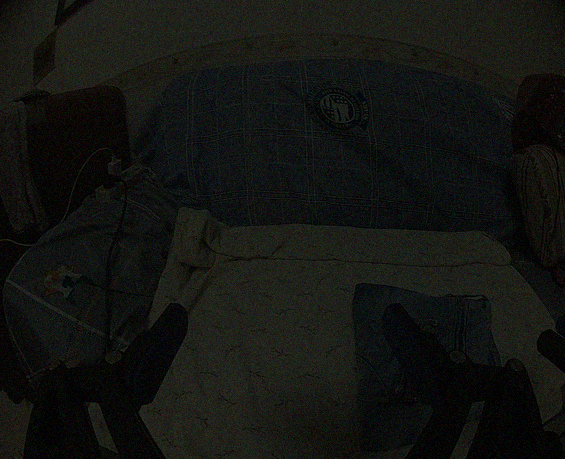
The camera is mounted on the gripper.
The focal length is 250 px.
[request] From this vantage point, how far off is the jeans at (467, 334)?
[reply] 0.228m.
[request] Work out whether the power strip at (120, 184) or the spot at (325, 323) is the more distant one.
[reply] The power strip at (120, 184).
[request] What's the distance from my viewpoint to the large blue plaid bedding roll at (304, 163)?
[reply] 0.557m.
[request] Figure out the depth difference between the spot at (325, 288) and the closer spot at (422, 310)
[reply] 0.147m.
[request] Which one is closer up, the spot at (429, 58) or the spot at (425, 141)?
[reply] The spot at (425, 141).
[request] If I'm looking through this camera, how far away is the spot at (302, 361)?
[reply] 0.293m.
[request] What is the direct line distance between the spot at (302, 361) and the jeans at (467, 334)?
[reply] 0.229m.
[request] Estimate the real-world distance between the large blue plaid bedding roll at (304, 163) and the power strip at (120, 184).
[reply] 0.478m.
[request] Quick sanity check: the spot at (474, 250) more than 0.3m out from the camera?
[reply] Yes.
